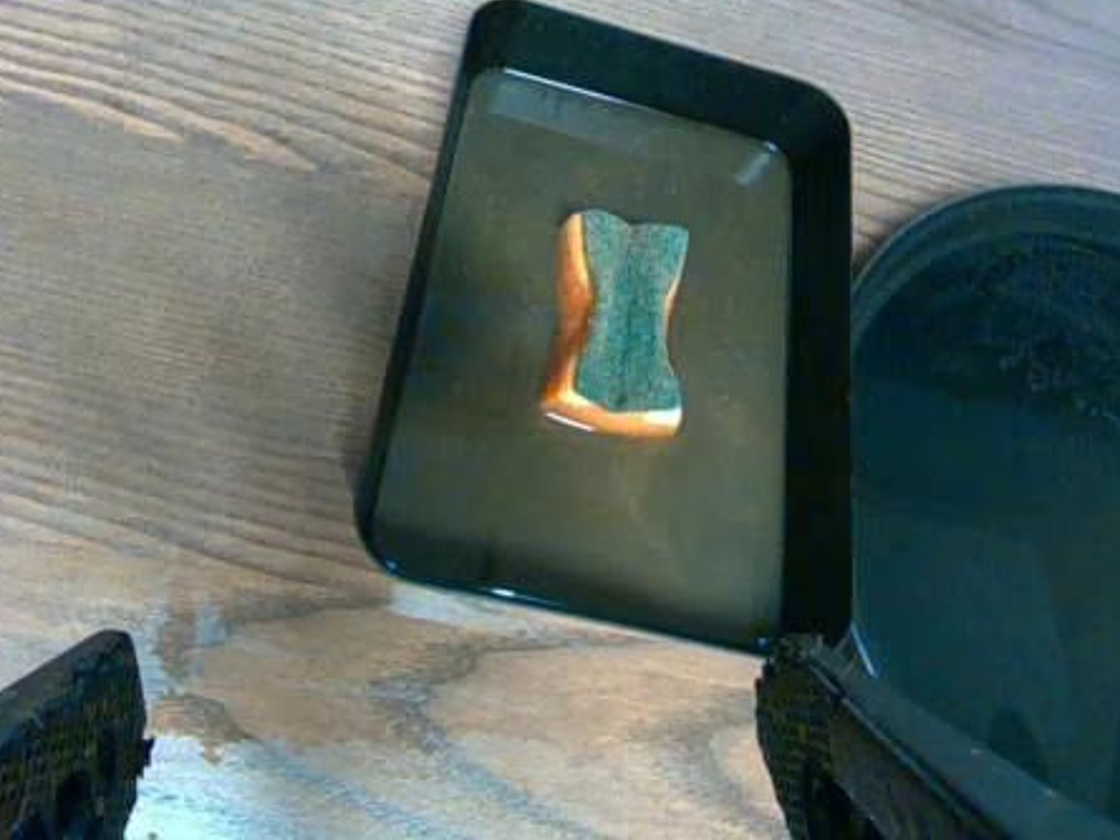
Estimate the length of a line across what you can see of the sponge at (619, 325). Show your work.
True size ≈ 8.6 cm
Edges: (608, 430), (630, 227)
Apparent size = sqrt((630 - 608)^2 + (430 - 227)^2) = 204 px
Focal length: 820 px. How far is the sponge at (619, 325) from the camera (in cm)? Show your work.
Distance from the camera = focal length * true size / apparent size = 820 * 8.6 / 204 = 34.6 cm
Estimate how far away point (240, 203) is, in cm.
35.5
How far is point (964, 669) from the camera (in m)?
0.336
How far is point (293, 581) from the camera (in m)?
0.303
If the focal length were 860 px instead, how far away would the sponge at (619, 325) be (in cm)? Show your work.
Distance from the camera = focal length * true size / apparent size = 860 * 8.6 / 204 = 36.3 cm
